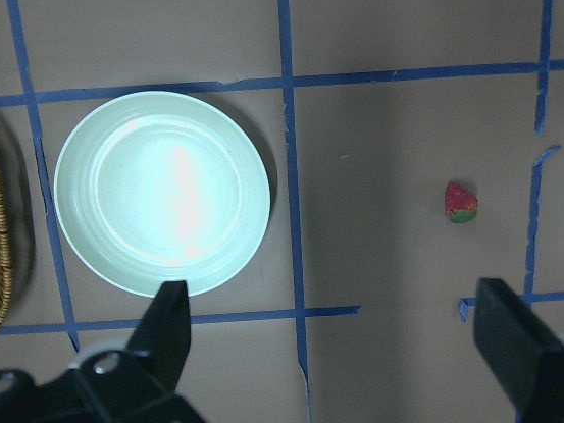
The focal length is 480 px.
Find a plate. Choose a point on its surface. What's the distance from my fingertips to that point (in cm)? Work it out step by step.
Where the fingertips would meet: pixel (331, 292), depth ≈ 15.9 cm
Plate: pixel (162, 194), depth ≈ 45.6 cm
Forward = object depth − fingertip depth = 45.6 − 15.9 = 29.7 cm
Right of the fingertips ≈ -14.0 cm
Down from the fingertips ≈ -2.2 cm
Distance = √(forward² + right² + down²) = √(29.7² + (-14.0)² + (-2.2)²) = 32.9 cm
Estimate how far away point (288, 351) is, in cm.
50.6
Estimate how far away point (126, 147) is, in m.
0.444
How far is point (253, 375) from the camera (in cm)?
51.2
